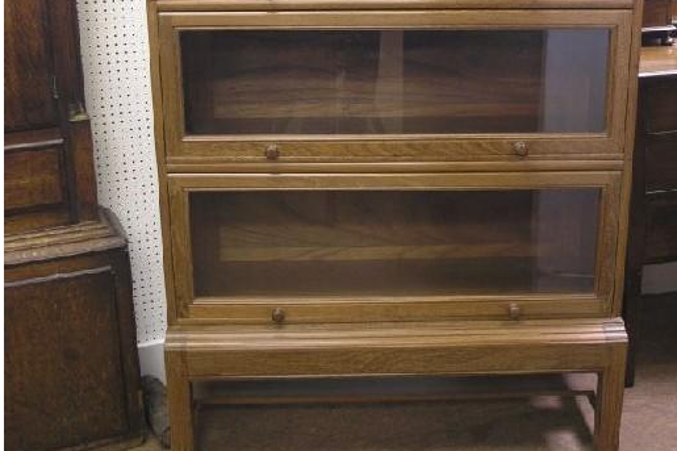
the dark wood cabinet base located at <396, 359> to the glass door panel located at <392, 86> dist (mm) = 516
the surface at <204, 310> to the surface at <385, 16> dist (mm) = 649
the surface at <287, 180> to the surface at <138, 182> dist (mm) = 466
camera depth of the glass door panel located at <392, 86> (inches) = 81.4
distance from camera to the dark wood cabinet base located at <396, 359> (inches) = 83.8
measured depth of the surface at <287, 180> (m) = 2.068
